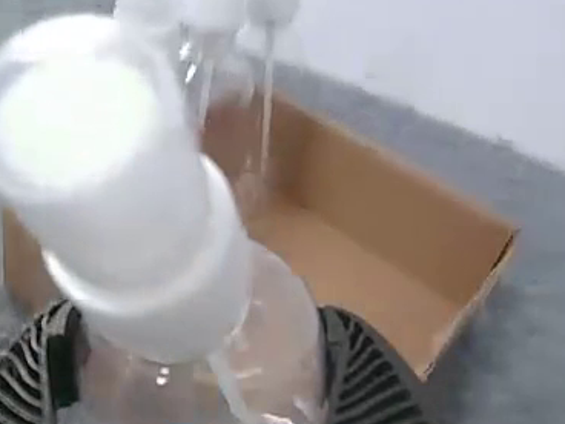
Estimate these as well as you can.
| the box near [426, 246] z distance from camera | 34.4 cm. |
| point [272, 34] z distance from camera | 31.4 cm. |
| point [548, 303] z distance from camera | 37.0 cm. |
| point [426, 82] z distance from camera | 48.4 cm. |
| point [214, 83] z distance from camera | 29.1 cm. |
